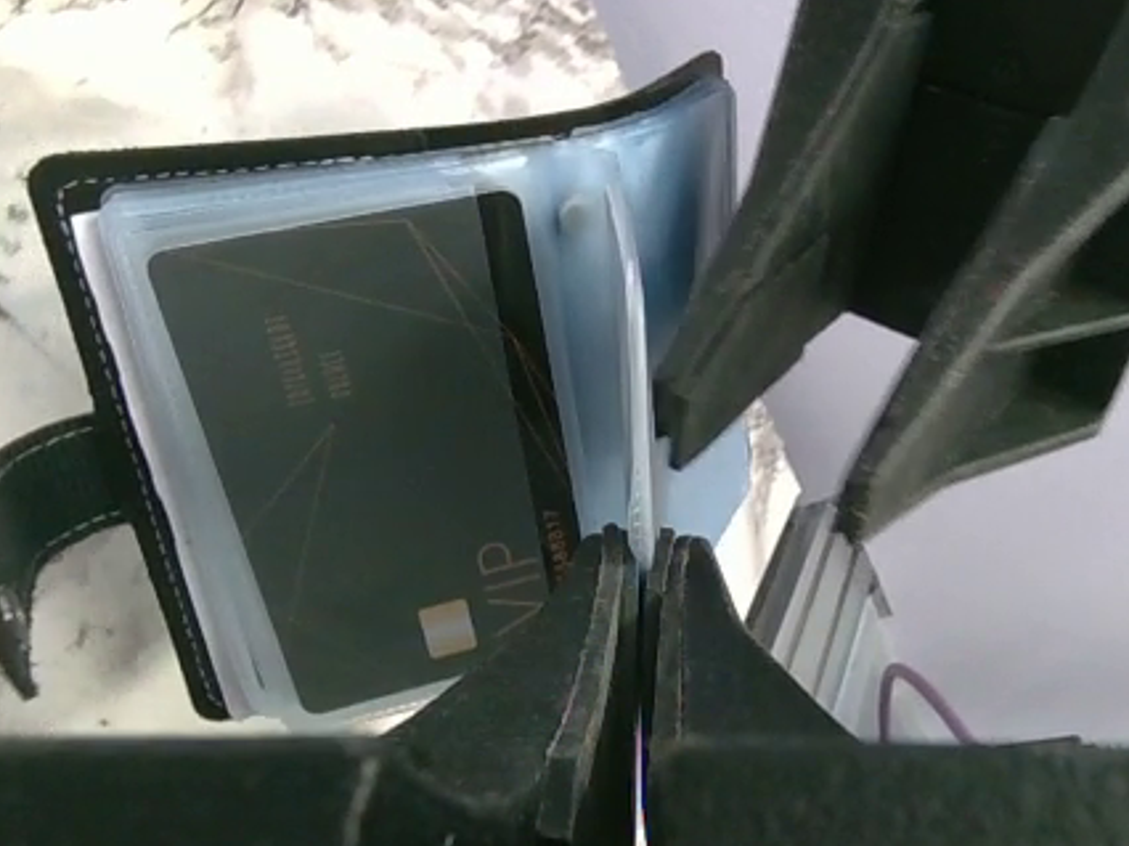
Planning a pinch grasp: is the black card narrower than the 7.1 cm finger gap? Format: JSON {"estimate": true}
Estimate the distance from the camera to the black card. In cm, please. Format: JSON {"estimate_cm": 16.1}
